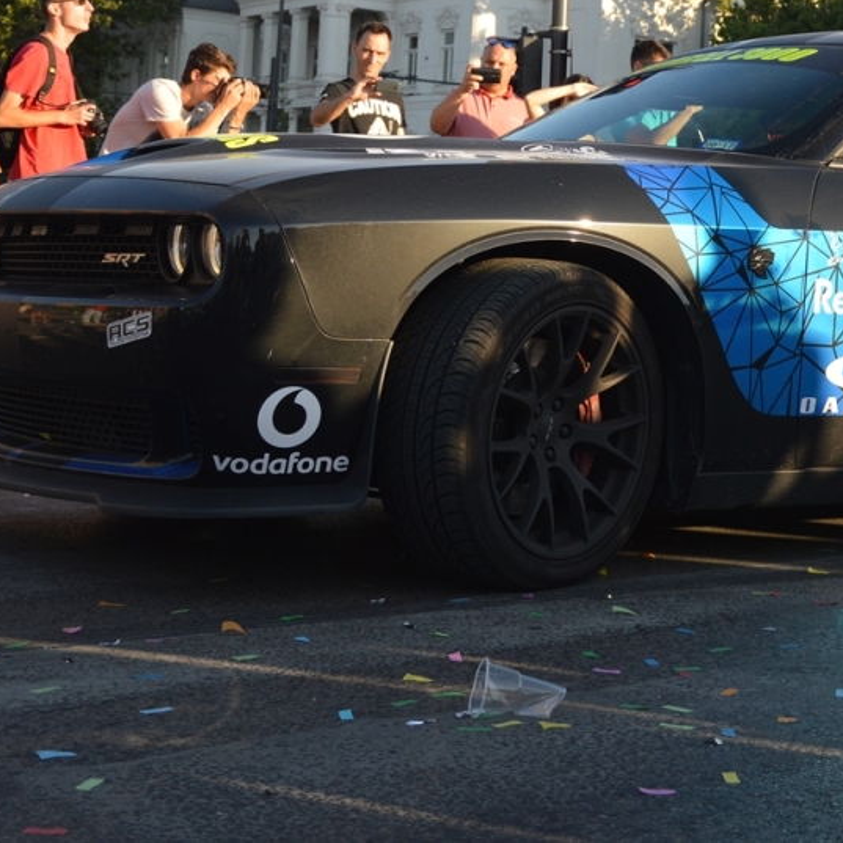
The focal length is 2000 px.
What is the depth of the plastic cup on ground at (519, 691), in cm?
360.4
